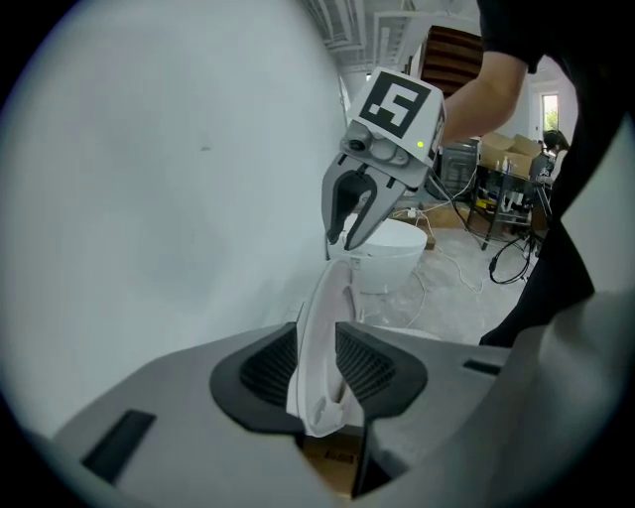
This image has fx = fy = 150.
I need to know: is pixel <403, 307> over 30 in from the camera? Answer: yes
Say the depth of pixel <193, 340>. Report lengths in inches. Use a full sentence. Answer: Along the camera's viewing axis, pixel <193, 340> is 8.5 in out.
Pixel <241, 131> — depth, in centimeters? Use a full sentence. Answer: Measured from the camera, pixel <241, 131> is 29.8 cm away.
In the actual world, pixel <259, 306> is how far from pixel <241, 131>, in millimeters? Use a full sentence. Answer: In the real scene, pixel <259, 306> and pixel <241, 131> are separated by 481 mm, point to point.
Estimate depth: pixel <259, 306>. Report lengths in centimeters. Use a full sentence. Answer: The depth of pixel <259, 306> is 40.8 cm.
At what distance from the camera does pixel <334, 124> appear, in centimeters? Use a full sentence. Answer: The camera is separated from pixel <334, 124> by 136.2 cm.
